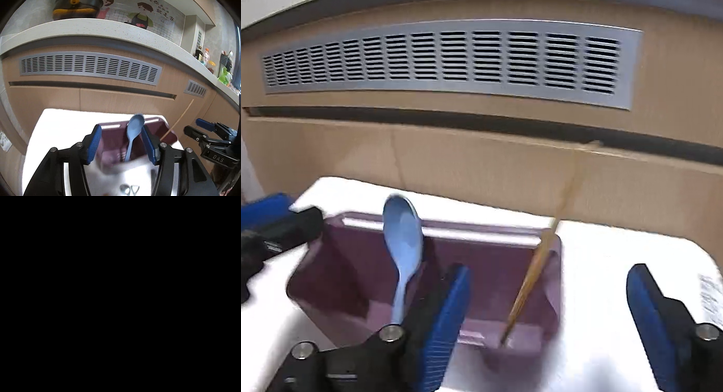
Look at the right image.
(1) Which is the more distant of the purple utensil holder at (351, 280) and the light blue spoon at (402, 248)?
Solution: purple utensil holder
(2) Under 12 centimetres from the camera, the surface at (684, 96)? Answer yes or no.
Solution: No
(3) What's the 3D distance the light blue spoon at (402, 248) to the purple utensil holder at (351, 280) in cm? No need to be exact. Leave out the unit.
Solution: 8
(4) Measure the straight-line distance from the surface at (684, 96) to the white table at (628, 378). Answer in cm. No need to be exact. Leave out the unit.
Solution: 26
